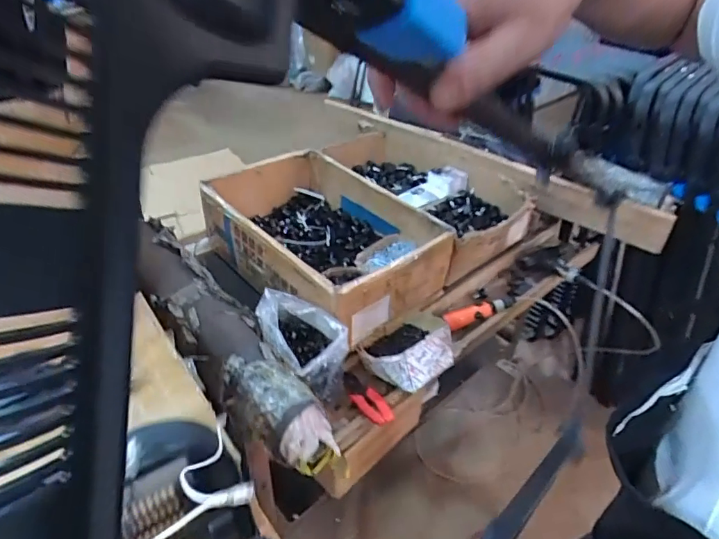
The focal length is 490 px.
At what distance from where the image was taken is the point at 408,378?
3.010 feet

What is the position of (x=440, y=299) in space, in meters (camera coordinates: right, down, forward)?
(0.190, 0.069, 1.147)

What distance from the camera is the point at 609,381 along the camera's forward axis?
1.383 meters

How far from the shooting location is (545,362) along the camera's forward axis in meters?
1.832

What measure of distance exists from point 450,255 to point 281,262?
0.371 m

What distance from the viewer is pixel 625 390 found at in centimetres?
135.9

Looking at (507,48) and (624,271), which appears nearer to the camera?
(507,48)

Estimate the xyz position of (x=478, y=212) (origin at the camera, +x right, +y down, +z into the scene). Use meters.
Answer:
(0.323, -0.155, 1.327)

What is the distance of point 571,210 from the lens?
4.121 ft

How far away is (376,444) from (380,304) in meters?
0.508

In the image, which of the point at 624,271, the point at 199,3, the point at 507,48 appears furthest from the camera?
the point at 624,271

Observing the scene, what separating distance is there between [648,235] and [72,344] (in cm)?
132.6

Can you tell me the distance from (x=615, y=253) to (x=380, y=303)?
732 millimetres

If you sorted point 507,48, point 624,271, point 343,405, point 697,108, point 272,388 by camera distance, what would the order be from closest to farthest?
point 507,48 → point 272,388 → point 343,405 → point 697,108 → point 624,271

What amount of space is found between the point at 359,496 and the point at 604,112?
4.070 ft

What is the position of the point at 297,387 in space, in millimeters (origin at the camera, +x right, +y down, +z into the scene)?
(-87, 167, 694)

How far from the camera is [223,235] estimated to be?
1215mm

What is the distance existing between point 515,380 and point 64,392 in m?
1.777

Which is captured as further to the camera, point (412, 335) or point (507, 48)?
point (412, 335)

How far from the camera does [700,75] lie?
3.825ft

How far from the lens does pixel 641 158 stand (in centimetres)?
125.4

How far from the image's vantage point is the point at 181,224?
8.877ft

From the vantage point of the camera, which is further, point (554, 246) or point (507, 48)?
point (554, 246)
